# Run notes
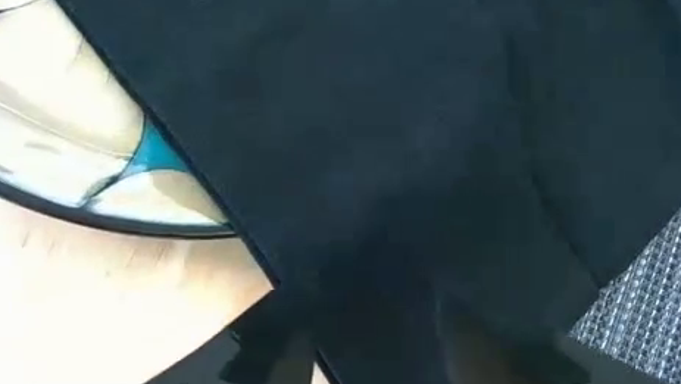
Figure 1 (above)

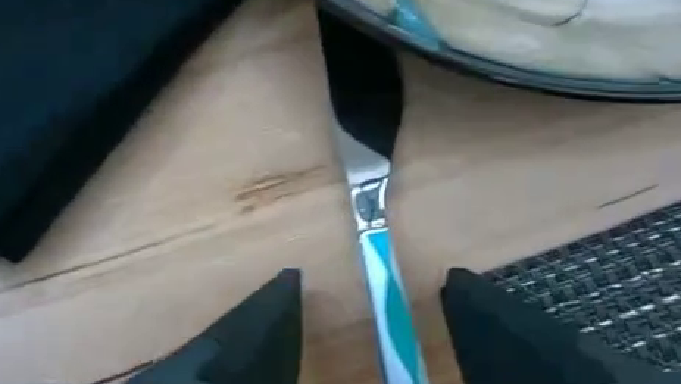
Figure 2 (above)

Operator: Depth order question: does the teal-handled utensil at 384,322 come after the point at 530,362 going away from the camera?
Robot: yes
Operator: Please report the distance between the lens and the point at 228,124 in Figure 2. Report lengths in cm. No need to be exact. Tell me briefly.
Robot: Around 12 centimeters.
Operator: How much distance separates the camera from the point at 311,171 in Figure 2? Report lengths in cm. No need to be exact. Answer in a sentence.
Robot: The camera is 11 centimeters from the point at 311,171 in Figure 2.
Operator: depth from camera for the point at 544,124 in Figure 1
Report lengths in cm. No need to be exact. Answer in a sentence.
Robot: I'd say 20 centimeters.
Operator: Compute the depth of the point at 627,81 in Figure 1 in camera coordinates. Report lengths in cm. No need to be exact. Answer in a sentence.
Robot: It's about 21 centimeters away.
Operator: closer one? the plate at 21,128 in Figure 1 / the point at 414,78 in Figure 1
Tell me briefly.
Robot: Going with the plate at 21,128 in Figure 1.
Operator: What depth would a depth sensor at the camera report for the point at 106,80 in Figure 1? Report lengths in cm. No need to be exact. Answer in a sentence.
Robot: It's roughly 14 centimeters from the lens.
